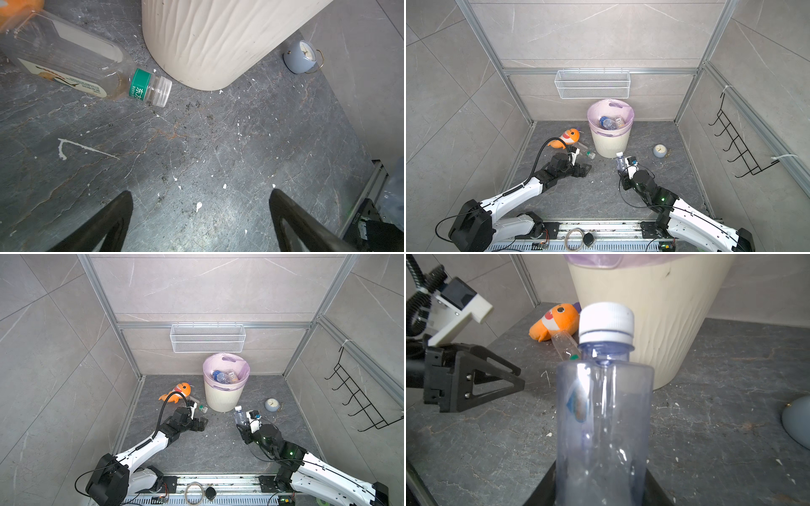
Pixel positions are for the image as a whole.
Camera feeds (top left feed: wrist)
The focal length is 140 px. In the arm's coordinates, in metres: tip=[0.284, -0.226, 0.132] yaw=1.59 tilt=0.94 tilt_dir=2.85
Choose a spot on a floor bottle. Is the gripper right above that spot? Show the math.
Floor bottle: at (72, 59)
Where the gripper would land: (167, 193)
Gap right in the image: about -0.123 m
Gap up in the image: about 0.126 m
Image right, in the arm's axes = (cos(yaw), sin(yaw)) = (cos(1.59), sin(1.59)) = (-0.019, 1.000)
Image up, in the arm's axes = (-sin(yaw), cos(yaw)) = (-1.000, -0.019)
Move = gap right * image right + gap up * image up = -0.123 * (-0.019, 1.000) + 0.126 * (-1.000, -0.019) = (-0.124, -0.125) m
New position = tip + move = (0.284, -0.226) + (-0.124, -0.125) = (0.160, -0.351) m
Distance to move = sqrt((-0.124)^2 + (-0.125)^2) = 0.176 m
Lined up (within 0.02 m)? 0.176 >= 0.02, so no
